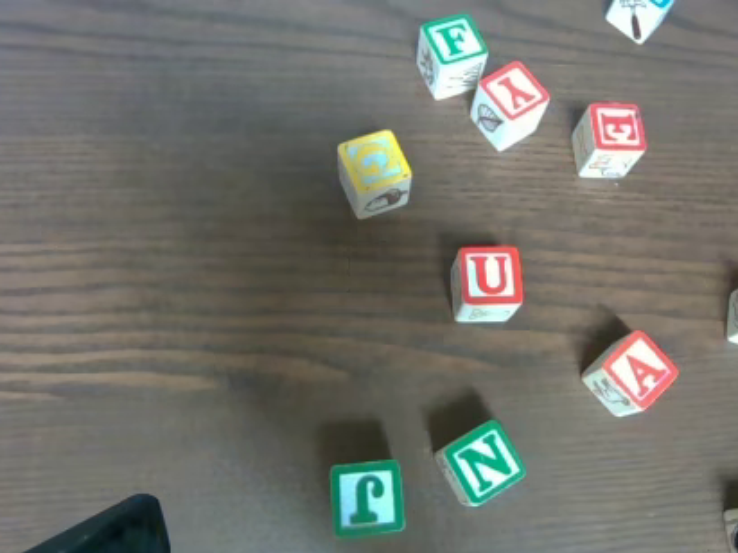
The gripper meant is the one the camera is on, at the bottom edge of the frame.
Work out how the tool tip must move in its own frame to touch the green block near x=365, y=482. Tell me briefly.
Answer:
Move 35 millimeters left, 100 millimeters down and 126 millimeters forward.
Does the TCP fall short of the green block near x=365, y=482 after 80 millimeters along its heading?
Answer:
Yep.
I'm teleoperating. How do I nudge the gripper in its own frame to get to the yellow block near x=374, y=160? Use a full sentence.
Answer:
The fingertips will meet the yellow block near x=374, y=160 after a gripper-frame move of 37 millimeters left, 16 millimeters up and 232 millimeters forward.
